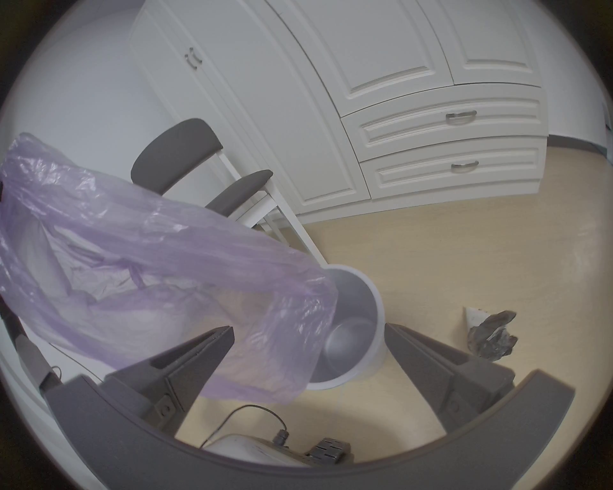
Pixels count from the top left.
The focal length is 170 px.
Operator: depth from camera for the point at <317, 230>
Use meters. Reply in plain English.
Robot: From the viewpoint of this photo, the point at <317, 230> is 0.894 m away.
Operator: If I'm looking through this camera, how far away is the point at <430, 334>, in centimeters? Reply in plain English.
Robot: Looking through the camera, the point at <430, 334> is about 32.3 cm away.
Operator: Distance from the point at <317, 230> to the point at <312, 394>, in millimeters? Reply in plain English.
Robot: Taking depth into account, the point at <312, 394> and the point at <317, 230> are 725 mm apart.
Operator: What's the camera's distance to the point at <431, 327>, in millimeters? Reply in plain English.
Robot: The z-distance from the camera to the point at <431, 327> is 333 mm.
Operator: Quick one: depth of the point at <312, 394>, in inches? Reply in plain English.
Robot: The point at <312, 394> appears at a camera distance of 14.1 in.
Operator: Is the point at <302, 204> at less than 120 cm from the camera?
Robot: Yes
